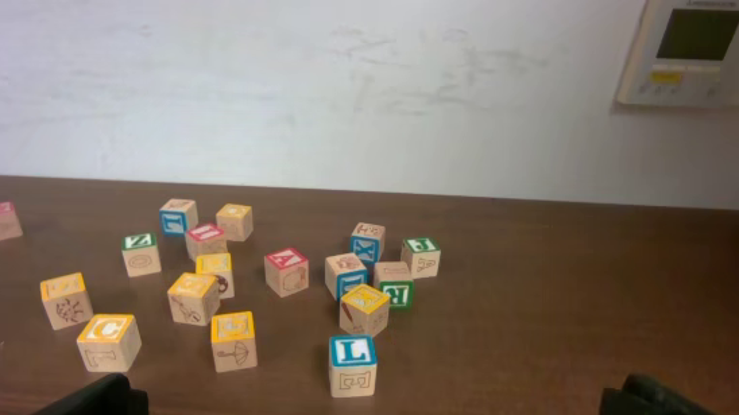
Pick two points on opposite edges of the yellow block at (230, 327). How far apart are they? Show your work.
Real size ≈ 3.0 cm
Endpoints: (211, 330), (252, 324)
Size in pixels = sqrt((252 - 211)^2 + (330 - 324)^2) = 41 px
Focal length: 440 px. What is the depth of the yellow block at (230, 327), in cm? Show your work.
Distance from the camera = focal length * real size / size in pixels = 440 * 3.0 / 41 = 32.2 cm
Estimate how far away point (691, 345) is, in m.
0.373
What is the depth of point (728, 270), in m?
0.488
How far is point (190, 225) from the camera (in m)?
0.505
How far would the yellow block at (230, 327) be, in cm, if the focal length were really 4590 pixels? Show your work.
Distance from the camera = focal length * real size / size in pixels = 4590 * 3.0 / 41 = 335.9 cm
